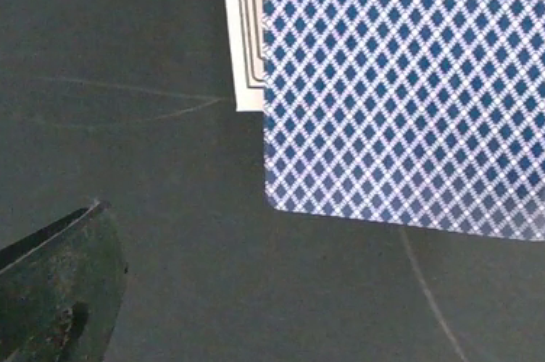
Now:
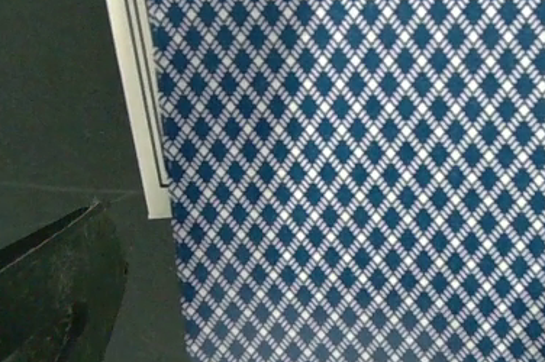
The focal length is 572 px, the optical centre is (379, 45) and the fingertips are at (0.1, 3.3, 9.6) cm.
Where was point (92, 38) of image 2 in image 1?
out of view
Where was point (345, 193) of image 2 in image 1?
[371, 102]
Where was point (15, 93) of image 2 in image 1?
[137, 18]
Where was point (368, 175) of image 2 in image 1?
[387, 91]
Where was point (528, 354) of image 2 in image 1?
[495, 206]
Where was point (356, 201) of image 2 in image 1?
[377, 108]
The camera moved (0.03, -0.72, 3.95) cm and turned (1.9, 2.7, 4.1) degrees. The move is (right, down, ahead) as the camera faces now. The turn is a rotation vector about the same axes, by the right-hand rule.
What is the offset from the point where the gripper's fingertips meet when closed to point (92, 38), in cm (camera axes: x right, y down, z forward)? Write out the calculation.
Match in image 1: out of view, so can't triangulate
Estimated depth ≈ 11.6 cm
Right of the camera = (x - centre x) × depth / focal length = (92 - 379) × 11.6 / 572 = -5.8 cm
Down from the camera = (y - centre y) × depth / focal length = (38 - 45) × 11.6 / 572 = -0.1 cm
From the fingertips = (right, down, depth) - fingertips = (-5.8, -0.1, 11.6) - (0.1, 3.3, 9.6) = (-5.9, -3.4, 2.0) cm
Is that point where the fingertips would close? no
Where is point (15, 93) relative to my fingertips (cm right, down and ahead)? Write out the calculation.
Match in image 1: (137, 18)
Lens distortion: small
Without the rotation = (137, 18) rotated by (-1.9, -2.7, -4.1) degrees = (104, 55)
Parallax in x = 104 - 15 = 89 px
Pixels from centre = 104 - 379 = -275 px
Depth = (focal length × move right - pixels from centre × move ahead) / parallax = (572 × 0.03 - (-275) × 3.95) / 89 = (17.16 - (-1086.25)) / 89 = 1103.41 / 89 = 12.4 cm
Right of the camera ≈ -8.0 cm
Down from the camera ≈ 1.1 cm
From the fingertips = (right, down, depth) - fingertips = (-8.0, 1.1, 12.4) - (0.1, 3.3, 9.6) = (-8.1, -2.2, 2.8) cm
Is that point where the fingertips would close? no
